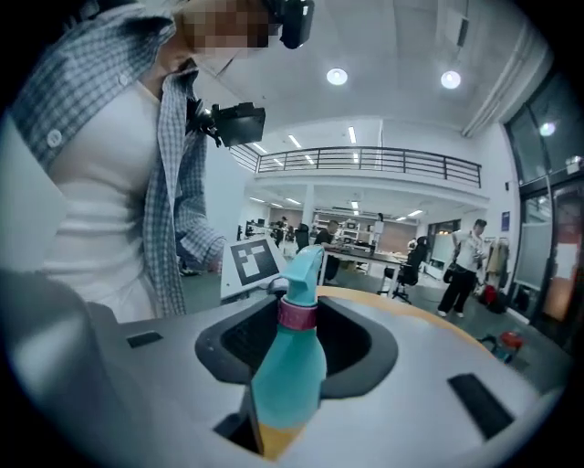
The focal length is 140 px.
Q1. Depth to the spot at (x=409, y=271), please.
A1. 190.2 cm

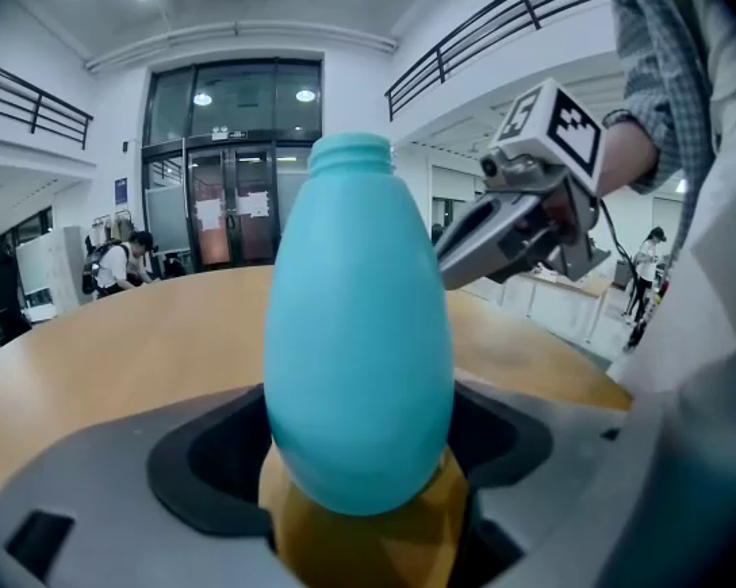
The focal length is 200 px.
Q2. Depth to the spot at (x=340, y=214), please.
A2. 6.6 cm

